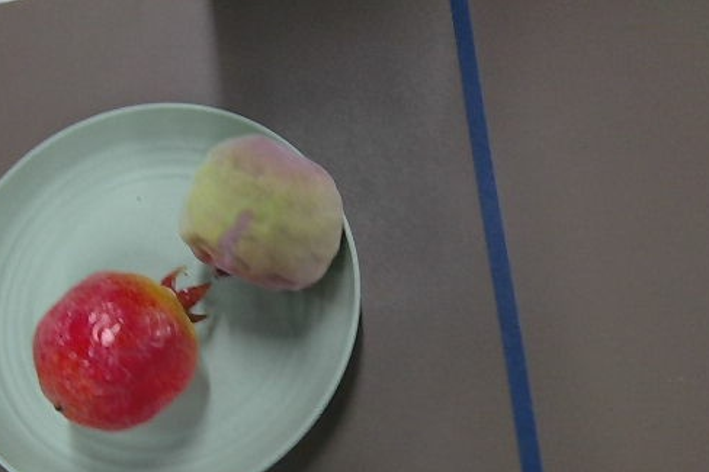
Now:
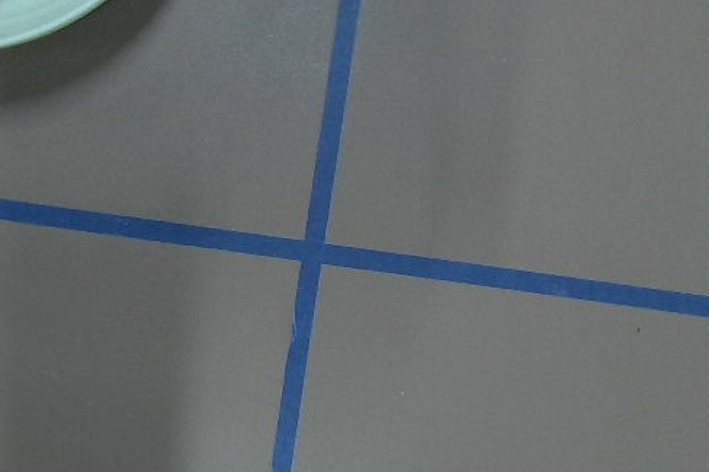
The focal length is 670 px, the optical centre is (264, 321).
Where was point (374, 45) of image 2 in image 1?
[546, 393]
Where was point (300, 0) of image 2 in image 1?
[465, 369]
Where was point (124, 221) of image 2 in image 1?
out of view
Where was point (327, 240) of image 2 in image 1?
out of view
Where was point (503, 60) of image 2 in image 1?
[676, 377]
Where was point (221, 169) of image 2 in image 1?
out of view
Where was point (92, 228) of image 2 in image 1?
out of view
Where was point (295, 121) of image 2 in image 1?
out of view
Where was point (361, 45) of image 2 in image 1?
[534, 396]
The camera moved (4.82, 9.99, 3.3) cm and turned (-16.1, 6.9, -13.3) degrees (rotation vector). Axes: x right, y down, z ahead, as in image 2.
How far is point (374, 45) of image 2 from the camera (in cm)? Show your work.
Same point in image 1: (546, 393)
Lens distortion: small
Corrected for the turn = (546, 393) rotated by (16.1, -6.9, 13.3) degrees = (453, 257)
Disparity in y = 257 - 45 = 212 px
Pixels from centre = 257 - 321 = -64 px
Depth = (focal length * move down - pixels from centre * move ahead) / disparity = (670 * 9.99 - (-64) * 3.3) / 212 = (6693.3 - (-211.2)) / 212 = 6904.5 / 212 = 32.6 cm
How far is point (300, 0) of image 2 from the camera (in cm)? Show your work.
Same point in image 1: (465, 369)
Lens distortion: small
Corrected for the turn = (465, 369) rotated by (16.1, -6.9, 13.3) degrees = (387, 217)
Disparity in y = 217 - 0 = 217 px
Pixels from centre = 217 - 321 = -104 px
Depth = (focal length * move down - pixels from centre * move ahead) / disparity = (670 * 9.99 - (-104) * 3.3) / 217 = (6693.3 - (-343.2)) / 217 = 7036.5 / 217 = 32.4 cm
